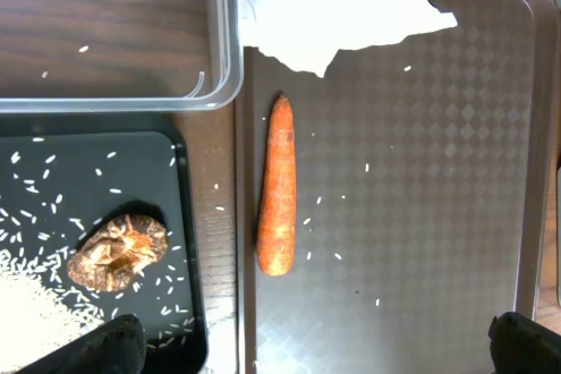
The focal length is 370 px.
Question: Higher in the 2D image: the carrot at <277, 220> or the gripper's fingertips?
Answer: the carrot at <277, 220>

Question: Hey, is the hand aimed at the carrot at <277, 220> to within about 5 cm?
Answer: no

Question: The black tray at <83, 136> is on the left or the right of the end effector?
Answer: left

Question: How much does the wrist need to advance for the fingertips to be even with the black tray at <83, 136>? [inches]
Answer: 6.8 in

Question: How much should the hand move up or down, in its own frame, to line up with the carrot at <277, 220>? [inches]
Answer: 2.4 in down

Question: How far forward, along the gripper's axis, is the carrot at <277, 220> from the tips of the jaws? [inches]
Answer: 6.8 in

